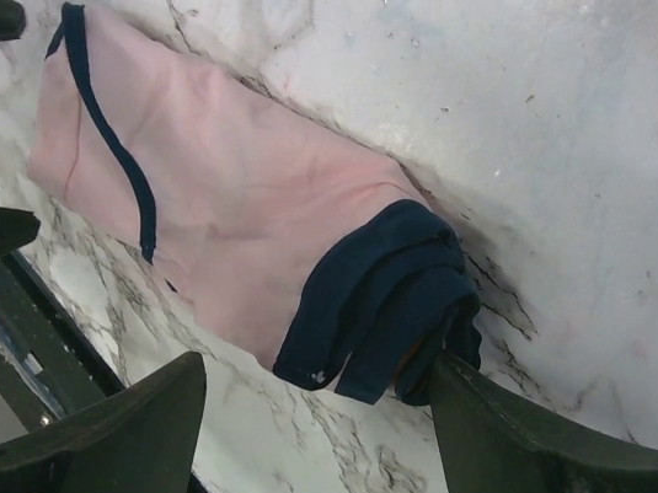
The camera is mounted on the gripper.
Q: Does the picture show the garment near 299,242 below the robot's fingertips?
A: No.
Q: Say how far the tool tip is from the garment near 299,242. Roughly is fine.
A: 4 centimeters.
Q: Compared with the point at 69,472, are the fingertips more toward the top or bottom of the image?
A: Top.
